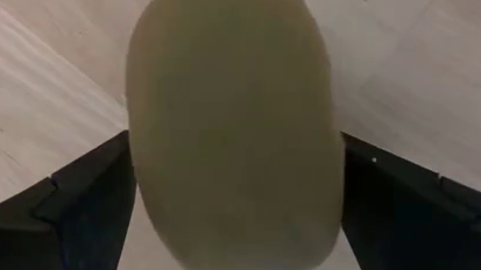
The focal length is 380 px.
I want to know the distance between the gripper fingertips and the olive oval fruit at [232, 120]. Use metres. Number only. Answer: 0.032
